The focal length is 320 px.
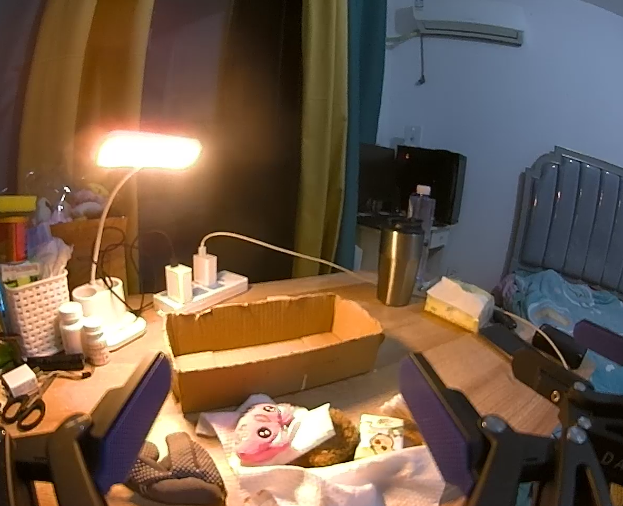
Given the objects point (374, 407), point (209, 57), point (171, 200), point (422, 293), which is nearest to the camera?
point (374, 407)

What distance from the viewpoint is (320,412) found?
0.914 ft

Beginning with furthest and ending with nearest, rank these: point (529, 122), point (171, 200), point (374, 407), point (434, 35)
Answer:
point (434, 35) → point (529, 122) → point (171, 200) → point (374, 407)

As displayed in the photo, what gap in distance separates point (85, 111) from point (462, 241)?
2233 mm

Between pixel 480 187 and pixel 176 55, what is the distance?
1.96 m

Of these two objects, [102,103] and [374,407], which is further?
[102,103]

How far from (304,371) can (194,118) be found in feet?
3.27

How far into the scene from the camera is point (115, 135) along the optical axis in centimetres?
25.0

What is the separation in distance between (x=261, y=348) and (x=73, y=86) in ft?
1.92

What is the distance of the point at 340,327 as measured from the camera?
1.609 feet

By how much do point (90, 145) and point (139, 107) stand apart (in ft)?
0.43

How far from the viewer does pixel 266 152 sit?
115.9cm

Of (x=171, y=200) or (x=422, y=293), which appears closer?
(x=422, y=293)

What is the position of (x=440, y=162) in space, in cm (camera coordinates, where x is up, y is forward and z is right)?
(56.3, 183.5, 80.4)

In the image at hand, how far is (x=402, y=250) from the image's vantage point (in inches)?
23.28

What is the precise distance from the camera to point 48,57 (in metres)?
0.37

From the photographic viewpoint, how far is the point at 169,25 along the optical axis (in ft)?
2.90

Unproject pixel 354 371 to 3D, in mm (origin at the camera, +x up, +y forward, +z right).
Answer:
(-153, 398, 58)

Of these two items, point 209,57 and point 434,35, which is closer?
point 209,57

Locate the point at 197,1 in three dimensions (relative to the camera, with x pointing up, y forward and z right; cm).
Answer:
(102.7, 94.8, -42.3)

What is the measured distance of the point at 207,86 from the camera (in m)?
1.06

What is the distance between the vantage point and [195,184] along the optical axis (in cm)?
94.7

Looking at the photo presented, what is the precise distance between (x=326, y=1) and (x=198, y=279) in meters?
1.12
